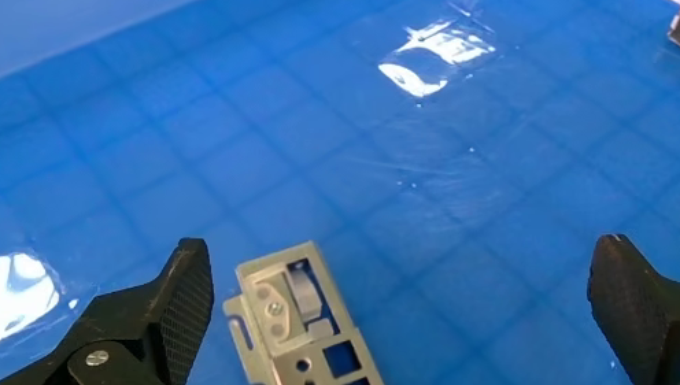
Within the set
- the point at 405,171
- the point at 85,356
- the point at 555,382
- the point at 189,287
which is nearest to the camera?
the point at 85,356

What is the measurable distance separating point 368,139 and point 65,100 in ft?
0.431

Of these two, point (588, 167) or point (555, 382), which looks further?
point (588, 167)

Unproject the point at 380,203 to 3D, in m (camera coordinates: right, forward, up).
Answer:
(0.016, 0.227, -0.004)

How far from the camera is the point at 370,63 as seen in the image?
0.905ft

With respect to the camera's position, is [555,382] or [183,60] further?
[183,60]

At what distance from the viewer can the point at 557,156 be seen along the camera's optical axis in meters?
0.241

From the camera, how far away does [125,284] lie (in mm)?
206

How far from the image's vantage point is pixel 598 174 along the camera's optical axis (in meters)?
0.235

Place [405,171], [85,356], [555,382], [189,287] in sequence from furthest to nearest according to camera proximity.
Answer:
1. [405,171]
2. [555,382]
3. [189,287]
4. [85,356]

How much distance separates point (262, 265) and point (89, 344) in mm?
89

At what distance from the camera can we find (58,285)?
206 millimetres

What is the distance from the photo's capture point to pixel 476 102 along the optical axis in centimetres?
26.0

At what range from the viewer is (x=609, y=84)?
268 millimetres

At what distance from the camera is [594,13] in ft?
0.986

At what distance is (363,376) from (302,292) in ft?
0.112

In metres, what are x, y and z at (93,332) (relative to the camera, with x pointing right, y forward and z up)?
(-0.047, 0.114, -0.027)

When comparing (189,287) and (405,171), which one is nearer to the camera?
(189,287)

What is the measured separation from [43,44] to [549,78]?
0.230 m

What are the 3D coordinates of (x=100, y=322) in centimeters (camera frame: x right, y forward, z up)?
(-4.7, 11.8, -2.6)

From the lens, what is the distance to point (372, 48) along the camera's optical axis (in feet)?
0.926

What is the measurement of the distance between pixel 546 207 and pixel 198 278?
0.139 metres

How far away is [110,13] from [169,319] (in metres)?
0.211
